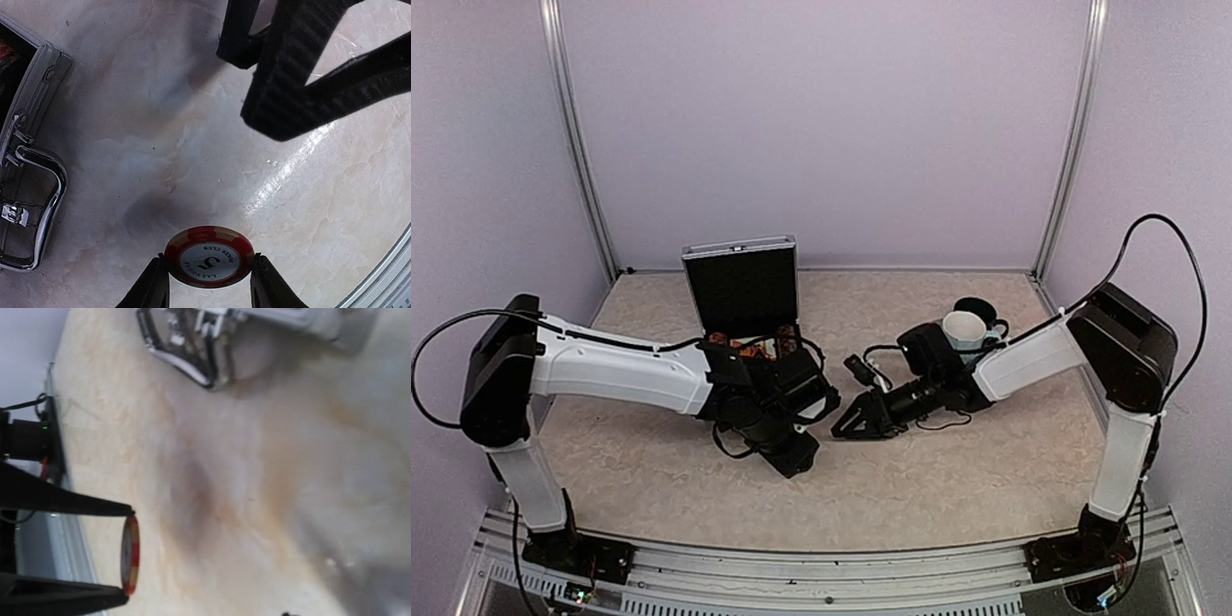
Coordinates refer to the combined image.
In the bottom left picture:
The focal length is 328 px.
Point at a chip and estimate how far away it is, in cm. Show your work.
Position in the image: (130, 553)
Endpoints: (130, 516), (130, 595)
Span in the image = 595 - 516 = 79 px
Physical span ≈ 3.7 cm
Distance from the camera = focal length × physical span / span in the image = 328 × 3.7 / 79 = 15.4 cm
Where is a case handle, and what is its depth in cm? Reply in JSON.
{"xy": [182, 349], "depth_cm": 19.0}
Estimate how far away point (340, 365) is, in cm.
11.3
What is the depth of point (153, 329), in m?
0.214
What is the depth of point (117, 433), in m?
0.278
